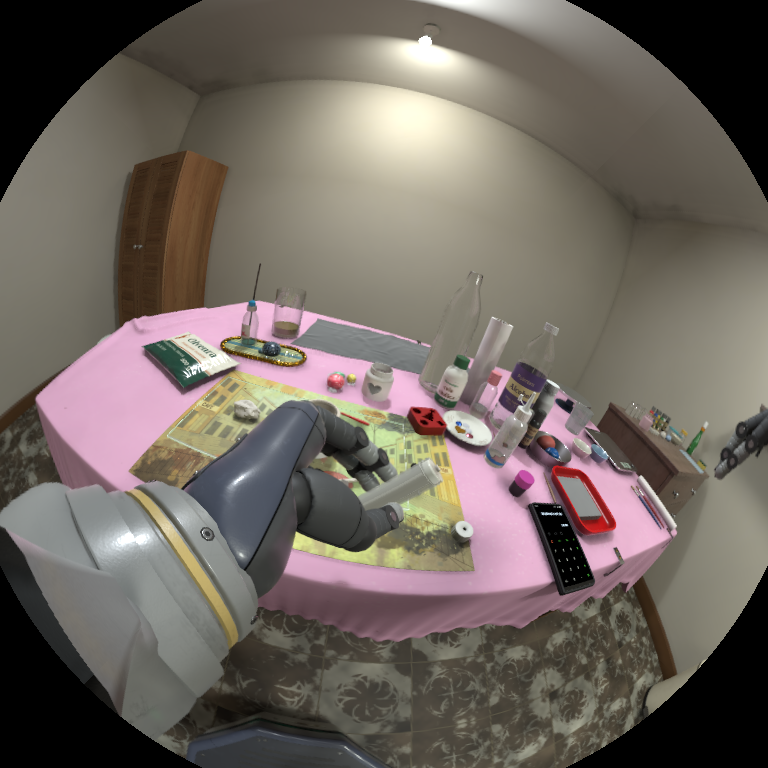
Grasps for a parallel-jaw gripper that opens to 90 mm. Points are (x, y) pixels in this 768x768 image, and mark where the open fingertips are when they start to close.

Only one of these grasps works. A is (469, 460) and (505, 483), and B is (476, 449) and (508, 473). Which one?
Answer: B

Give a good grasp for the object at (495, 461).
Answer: [[479, 453], [504, 471]]

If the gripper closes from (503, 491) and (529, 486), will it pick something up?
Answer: Yes

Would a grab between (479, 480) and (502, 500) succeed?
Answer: No

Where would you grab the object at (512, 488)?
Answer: [[505, 479], [528, 498]]

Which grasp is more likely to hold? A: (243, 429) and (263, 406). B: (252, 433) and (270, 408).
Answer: A

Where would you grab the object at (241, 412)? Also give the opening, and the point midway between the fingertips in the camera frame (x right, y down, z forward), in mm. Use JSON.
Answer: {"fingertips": [[231, 405], [266, 419]], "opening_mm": 65, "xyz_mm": [-205, 43, 349]}

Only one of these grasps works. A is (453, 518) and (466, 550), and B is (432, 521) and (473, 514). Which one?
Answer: A

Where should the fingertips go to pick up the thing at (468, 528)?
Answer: [[446, 522], [473, 546]]

